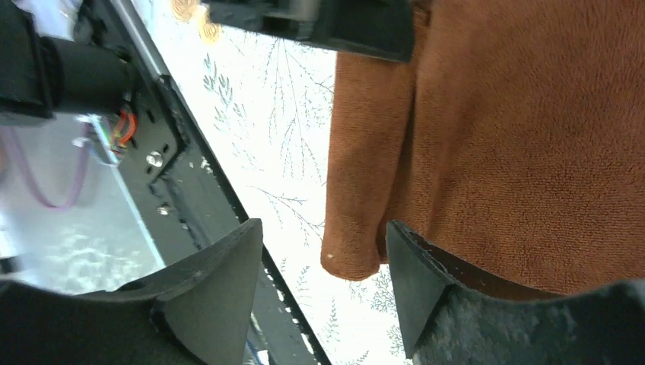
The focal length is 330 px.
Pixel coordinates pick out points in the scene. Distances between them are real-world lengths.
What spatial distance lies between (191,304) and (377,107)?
131mm

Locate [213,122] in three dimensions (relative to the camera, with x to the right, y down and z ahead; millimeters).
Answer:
(-93, -53, 274)

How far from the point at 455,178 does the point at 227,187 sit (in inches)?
7.26

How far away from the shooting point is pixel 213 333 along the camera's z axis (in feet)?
0.276

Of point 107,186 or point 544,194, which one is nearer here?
point 544,194

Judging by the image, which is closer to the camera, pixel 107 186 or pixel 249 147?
pixel 249 147

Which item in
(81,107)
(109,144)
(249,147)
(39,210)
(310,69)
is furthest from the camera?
(39,210)

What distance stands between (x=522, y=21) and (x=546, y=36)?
0.012 meters

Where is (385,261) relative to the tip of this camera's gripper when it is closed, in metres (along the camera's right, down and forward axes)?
(0.036, 0.027, 0.047)

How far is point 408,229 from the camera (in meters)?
0.128

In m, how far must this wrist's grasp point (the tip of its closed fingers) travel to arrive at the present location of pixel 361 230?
0.038

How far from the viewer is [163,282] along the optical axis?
0.253 ft

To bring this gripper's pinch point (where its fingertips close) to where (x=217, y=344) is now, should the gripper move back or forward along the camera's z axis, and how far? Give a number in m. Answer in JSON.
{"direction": "back", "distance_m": 0.062}

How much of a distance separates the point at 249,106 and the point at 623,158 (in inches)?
8.76

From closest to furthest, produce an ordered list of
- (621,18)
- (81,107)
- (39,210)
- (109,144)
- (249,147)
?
(621,18)
(249,147)
(81,107)
(109,144)
(39,210)

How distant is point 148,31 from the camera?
302 millimetres

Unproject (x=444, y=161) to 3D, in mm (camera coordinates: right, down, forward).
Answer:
(62, -13, 172)

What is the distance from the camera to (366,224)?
181 mm

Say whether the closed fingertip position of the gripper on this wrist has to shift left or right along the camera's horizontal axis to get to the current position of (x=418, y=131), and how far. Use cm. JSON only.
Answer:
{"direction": "right", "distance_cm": 4.9}

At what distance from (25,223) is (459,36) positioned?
0.658m

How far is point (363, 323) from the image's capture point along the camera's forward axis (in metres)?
0.228

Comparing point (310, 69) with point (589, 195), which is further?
point (310, 69)

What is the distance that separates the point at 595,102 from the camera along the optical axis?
0.141 meters

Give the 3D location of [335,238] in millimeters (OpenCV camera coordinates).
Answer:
(5, 29, 184)

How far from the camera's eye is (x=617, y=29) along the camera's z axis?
135 mm

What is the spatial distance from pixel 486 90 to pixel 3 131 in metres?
0.670

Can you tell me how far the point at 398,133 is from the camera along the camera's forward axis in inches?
6.83
